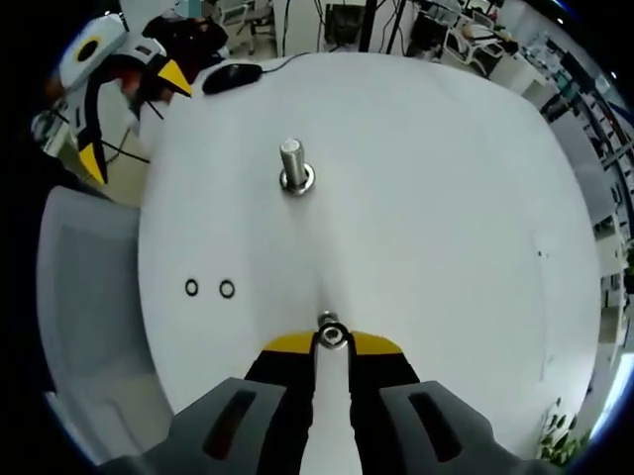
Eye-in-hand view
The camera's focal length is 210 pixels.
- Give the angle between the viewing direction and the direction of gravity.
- Approximately 15°
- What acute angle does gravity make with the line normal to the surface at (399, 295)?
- Approximately 0°
